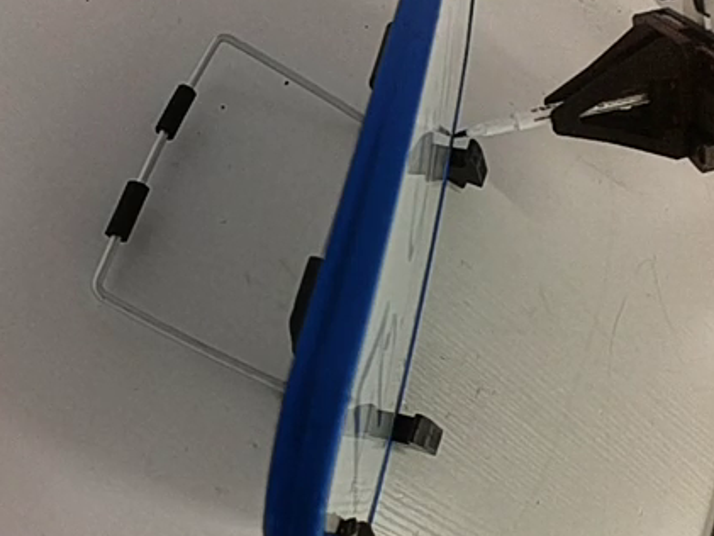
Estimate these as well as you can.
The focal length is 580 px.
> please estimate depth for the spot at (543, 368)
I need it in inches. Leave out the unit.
12.8
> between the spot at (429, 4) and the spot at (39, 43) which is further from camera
spot at (39, 43)
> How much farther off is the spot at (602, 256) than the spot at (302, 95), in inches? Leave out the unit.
2.5
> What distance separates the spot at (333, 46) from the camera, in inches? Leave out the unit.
13.3
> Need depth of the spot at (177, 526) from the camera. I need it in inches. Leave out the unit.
8.7
